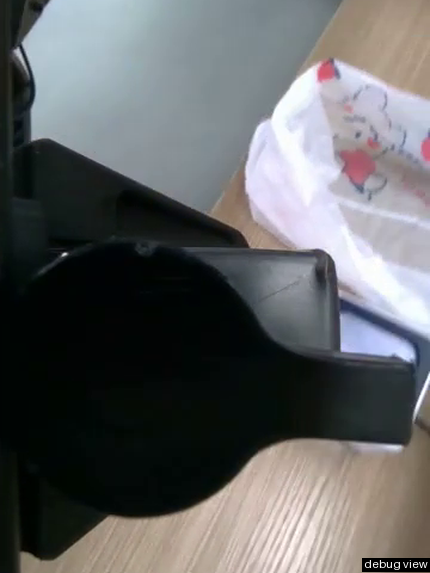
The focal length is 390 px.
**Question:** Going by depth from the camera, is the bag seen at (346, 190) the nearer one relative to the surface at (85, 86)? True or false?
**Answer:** True

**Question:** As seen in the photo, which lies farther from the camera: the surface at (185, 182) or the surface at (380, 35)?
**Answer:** surface at (185, 182)

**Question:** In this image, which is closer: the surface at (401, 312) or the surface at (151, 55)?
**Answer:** surface at (401, 312)

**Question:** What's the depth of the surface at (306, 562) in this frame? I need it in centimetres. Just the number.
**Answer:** 29.7

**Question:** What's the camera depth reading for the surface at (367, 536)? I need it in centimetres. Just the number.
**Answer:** 30.4

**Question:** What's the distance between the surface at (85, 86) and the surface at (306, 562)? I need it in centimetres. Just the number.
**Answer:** 152.1

